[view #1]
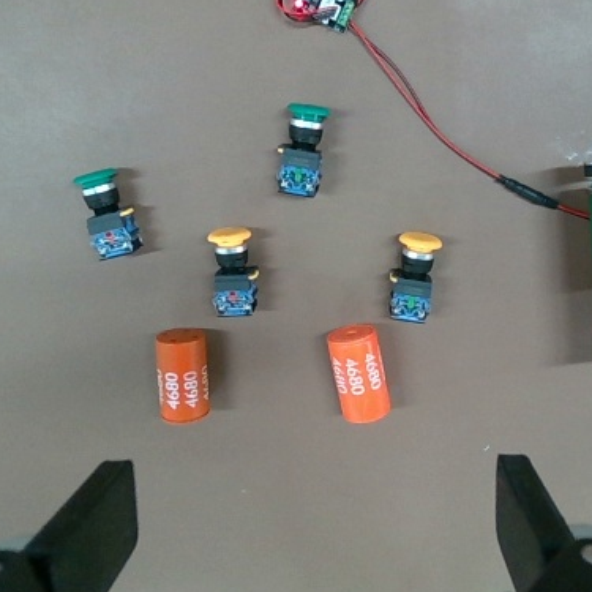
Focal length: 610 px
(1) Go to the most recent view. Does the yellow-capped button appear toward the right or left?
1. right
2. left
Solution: 1.
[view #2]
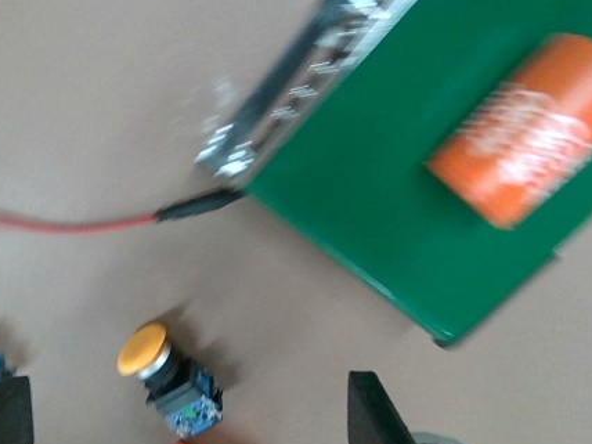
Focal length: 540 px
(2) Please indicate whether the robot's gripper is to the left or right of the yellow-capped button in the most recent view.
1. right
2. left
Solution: 1.
